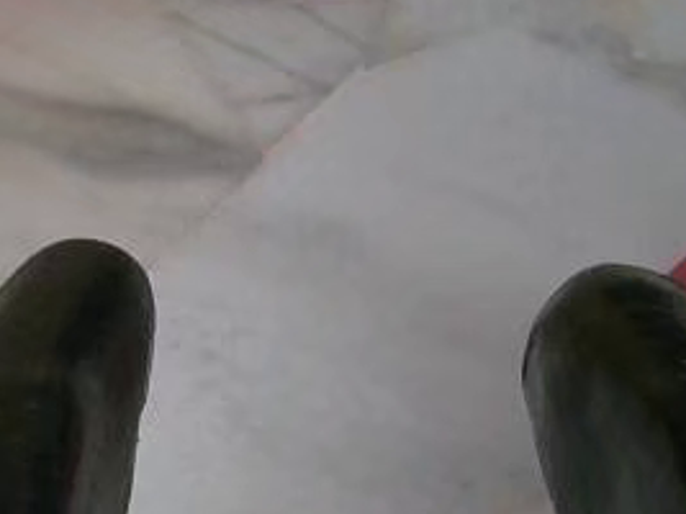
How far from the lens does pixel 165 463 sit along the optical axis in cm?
60.9

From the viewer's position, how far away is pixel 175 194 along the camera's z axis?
70.0 centimetres

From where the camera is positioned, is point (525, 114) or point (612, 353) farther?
point (525, 114)

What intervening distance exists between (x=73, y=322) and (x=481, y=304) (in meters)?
0.590

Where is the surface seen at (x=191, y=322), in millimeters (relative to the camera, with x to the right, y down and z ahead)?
(-96, 42, 655)

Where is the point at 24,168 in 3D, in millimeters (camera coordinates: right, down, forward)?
(-221, -61, 709)

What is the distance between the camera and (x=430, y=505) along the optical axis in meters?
0.602

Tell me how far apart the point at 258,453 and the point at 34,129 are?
288 millimetres

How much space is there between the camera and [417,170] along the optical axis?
0.712 meters

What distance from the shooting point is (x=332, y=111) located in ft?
2.412

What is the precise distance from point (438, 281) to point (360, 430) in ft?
0.369

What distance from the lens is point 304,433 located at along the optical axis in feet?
2.039

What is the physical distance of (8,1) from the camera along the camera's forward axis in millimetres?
783

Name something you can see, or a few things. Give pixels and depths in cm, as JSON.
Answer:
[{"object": "marble floor", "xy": [289, 147], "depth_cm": 72.0}]

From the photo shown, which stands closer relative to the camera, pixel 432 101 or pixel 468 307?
pixel 468 307

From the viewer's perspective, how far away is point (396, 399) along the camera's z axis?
0.633 m

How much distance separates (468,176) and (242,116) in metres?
0.162

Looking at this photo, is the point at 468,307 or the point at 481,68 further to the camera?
the point at 481,68
